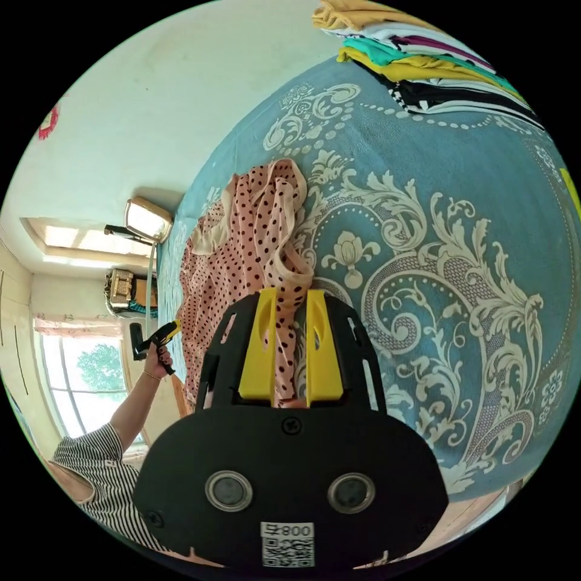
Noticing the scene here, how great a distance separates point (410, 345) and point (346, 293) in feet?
0.275

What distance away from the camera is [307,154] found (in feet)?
0.738

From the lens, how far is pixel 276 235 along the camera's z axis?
0.228 meters

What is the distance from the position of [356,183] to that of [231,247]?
0.259 metres

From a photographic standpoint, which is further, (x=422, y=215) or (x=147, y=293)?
(x=147, y=293)

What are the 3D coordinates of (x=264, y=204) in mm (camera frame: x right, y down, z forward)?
(-46, -147, 249)

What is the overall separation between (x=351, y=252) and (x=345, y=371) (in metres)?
0.143

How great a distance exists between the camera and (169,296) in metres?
0.818

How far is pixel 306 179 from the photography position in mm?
223

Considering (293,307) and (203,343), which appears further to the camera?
(203,343)

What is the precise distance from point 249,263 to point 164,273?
110.0 centimetres

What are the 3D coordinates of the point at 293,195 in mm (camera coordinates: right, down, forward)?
(1, -143, 217)

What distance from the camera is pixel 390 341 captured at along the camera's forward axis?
0.143 m

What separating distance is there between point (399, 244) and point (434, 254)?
35mm

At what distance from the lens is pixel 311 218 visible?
21.4 centimetres

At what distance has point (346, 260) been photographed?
180mm

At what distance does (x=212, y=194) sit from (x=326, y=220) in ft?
1.613

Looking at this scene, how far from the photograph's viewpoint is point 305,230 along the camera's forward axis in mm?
219

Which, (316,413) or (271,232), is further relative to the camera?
(271,232)

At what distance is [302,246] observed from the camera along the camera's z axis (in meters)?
0.221

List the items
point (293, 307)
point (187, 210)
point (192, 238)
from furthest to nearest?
1. point (187, 210)
2. point (192, 238)
3. point (293, 307)

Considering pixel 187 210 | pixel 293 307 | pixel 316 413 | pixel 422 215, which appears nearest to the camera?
pixel 316 413

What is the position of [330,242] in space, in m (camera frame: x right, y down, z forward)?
(0.046, -0.064, 0.194)
